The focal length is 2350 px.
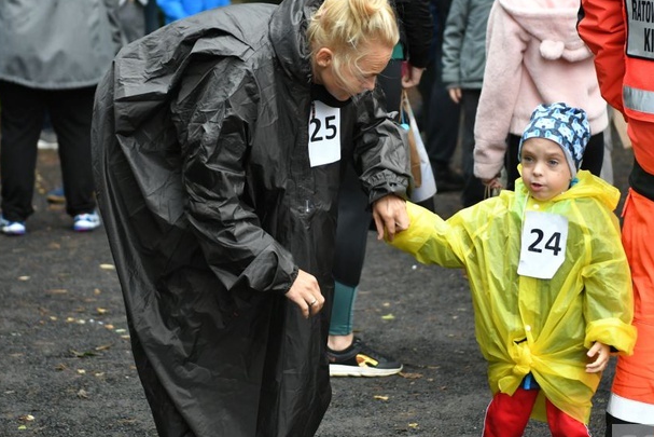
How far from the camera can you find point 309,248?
7003 mm

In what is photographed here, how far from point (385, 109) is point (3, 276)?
19.1 ft

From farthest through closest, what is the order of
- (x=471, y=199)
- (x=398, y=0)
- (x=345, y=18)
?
(x=471, y=199) → (x=398, y=0) → (x=345, y=18)

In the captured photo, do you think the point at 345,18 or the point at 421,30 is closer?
the point at 345,18

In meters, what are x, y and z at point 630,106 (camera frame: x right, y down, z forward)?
(0.88, -0.33, 6.83)

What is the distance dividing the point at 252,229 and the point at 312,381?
30.8 inches

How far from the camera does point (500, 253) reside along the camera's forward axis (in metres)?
7.29

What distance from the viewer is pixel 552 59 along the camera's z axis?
9.34 m

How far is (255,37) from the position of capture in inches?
267

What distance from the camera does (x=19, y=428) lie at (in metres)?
8.80

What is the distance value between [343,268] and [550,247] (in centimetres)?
267

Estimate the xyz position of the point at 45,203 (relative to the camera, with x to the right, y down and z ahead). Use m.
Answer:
(-2.04, -0.11, 17.06)

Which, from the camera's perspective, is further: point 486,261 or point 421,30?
point 421,30

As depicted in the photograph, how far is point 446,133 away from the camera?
1714 centimetres

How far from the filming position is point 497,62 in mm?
9408

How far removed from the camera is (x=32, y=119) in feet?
47.6

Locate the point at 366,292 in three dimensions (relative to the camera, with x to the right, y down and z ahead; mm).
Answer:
(214, 400, 12651)

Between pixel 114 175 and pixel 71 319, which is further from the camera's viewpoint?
pixel 71 319

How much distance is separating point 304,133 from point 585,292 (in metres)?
1.01

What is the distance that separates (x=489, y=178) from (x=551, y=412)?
2.25 m

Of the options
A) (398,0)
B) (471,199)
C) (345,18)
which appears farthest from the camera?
(471,199)

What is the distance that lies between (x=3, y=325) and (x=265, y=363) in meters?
4.34

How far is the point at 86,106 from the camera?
1466cm
